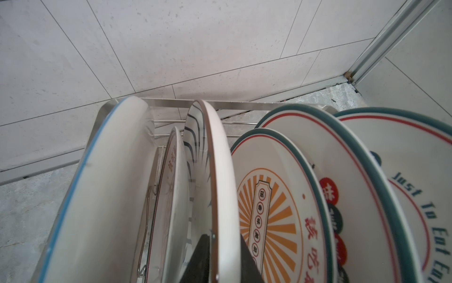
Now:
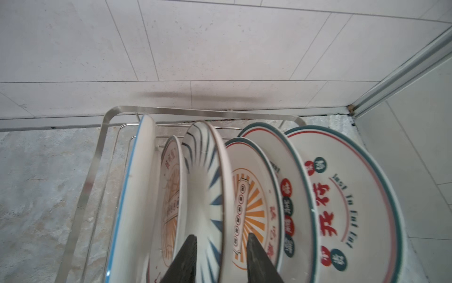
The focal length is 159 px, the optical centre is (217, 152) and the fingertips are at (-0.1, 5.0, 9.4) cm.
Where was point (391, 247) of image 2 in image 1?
out of view
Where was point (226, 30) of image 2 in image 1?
[200, 11]
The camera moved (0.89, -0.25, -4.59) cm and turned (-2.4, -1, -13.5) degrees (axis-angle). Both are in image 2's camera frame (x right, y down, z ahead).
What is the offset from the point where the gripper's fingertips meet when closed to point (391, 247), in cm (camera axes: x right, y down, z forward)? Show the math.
Match in image 1: out of view, so can't triangulate
Depth ≈ 12.0 cm
Right of the camera ≈ 13.2 cm
Down from the camera ≈ 6.7 cm
From the fingertips = (right, down, depth) − fingertips = (13.2, 6.7, 12.0) − (-0.1, 5.0, 9.4) = (13.3, 1.7, 2.6) cm
If I closed now, would that point be between the fingertips? no
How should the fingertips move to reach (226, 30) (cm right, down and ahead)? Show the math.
Match in image 1: (200, 11)
Lens distortion: small
Corrected for the turn = (200, 11) rotated by (2.4, 1, 13.5) degrees = (238, -1)
Parallax in y = -1 − 30 = -31 px
Pixels from centre = -1 − 152 = -153 px
Depth = (focal length × move down − pixels from centre × move ahead) ÷ parallax = (159 × (-0.25) − (-153) × (-4.59)) ÷ (-31) = (-39.75 − 702.27) ÷ (-31) = -742.02 ÷ (-31) = 23.9 cm
Right of the camera ≈ 1.3 cm
Down from the camera ≈ -17.2 cm
From the fingertips = (right, down, depth) − fingertips = (1.3, -17.2, 23.9) − (-0.1, 5.0, 9.4) = (1.4, -22.2, 14.5) cm
If I closed now, would that point be between the fingertips? no
